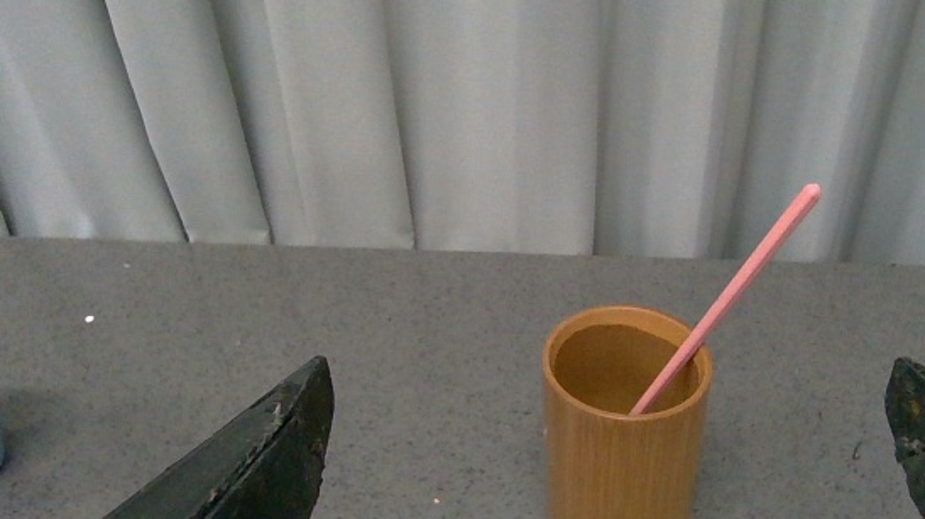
**Question:** Distance of the holder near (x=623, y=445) from the gripper fingertips? Tell me briefly.
**Answer:** 0.219 meters.

